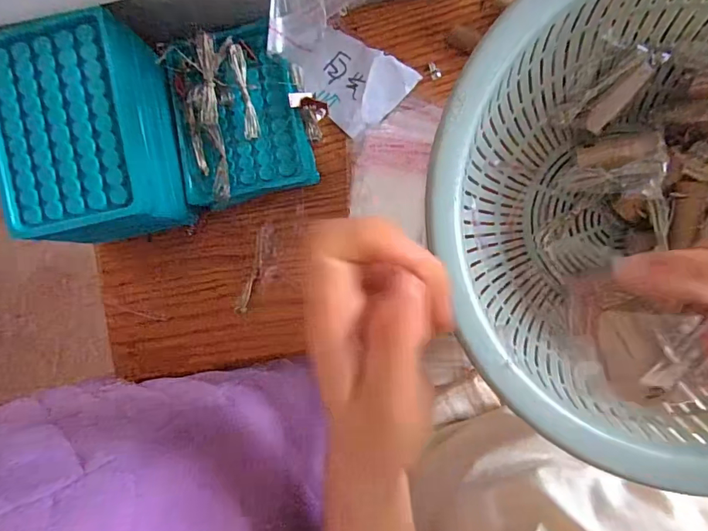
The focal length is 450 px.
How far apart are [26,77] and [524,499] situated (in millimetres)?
421

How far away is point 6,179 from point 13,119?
1.52 inches

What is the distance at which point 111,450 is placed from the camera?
208 mm

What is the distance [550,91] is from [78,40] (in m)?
0.307

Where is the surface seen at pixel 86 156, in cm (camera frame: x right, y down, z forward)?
(-16.9, -6.9, 28.6)

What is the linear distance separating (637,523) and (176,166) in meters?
0.393

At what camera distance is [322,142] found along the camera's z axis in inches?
14.18

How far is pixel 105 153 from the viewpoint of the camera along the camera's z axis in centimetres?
28.5

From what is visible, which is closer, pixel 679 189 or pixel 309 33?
pixel 679 189

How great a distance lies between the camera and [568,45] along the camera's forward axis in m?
0.279

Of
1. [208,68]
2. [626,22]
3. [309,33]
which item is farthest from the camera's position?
[309,33]

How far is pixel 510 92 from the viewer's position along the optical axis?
28.4 cm

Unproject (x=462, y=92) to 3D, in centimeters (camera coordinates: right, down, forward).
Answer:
(5.6, -8.8, 23.1)

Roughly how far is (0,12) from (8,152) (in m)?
0.100

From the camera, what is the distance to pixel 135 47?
30.2 cm

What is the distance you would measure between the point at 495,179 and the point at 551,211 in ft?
0.178

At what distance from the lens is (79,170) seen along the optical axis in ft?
0.944

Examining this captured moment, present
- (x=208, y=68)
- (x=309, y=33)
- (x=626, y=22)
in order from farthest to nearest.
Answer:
(x=309, y=33) → (x=208, y=68) → (x=626, y=22)

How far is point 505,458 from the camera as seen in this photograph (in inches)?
12.72

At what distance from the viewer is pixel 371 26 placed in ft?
1.181

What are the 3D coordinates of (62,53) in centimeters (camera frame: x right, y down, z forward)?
(-18.2, -13.2, 28.2)

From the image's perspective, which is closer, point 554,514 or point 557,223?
point 554,514
